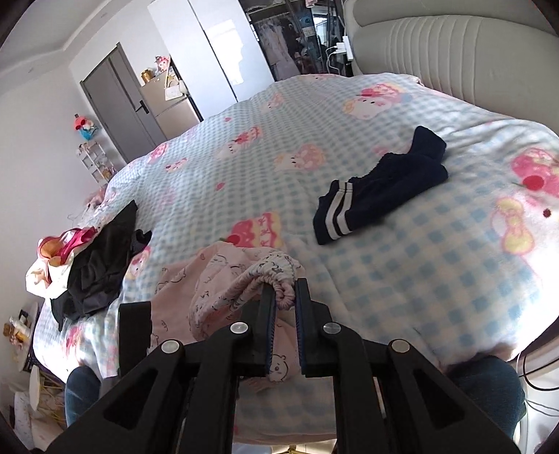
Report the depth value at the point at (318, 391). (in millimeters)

185 millimeters

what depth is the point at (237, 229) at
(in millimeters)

445 millimeters

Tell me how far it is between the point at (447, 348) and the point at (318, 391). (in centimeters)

13.9 centimeters

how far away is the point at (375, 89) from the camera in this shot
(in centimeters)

56.7 centimeters

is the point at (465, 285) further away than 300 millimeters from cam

no

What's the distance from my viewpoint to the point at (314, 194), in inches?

17.1 inches

